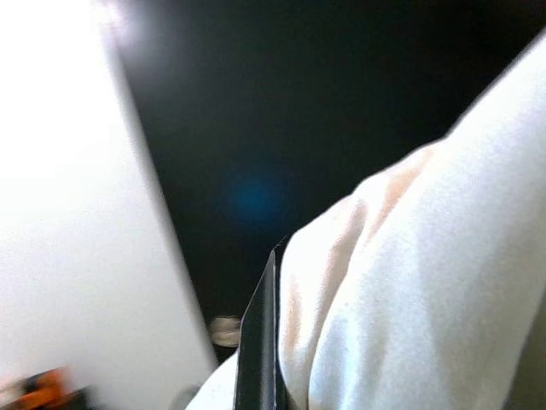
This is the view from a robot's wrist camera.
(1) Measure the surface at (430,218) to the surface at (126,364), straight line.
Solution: 98.2 centimeters
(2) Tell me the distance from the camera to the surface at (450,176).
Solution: 6.2 centimeters
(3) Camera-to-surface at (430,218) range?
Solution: 6.0 centimeters
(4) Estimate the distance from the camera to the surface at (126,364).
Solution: 86.2 centimeters
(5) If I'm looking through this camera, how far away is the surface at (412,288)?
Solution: 5.8 centimeters
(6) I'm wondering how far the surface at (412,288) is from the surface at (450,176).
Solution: 2.1 centimeters
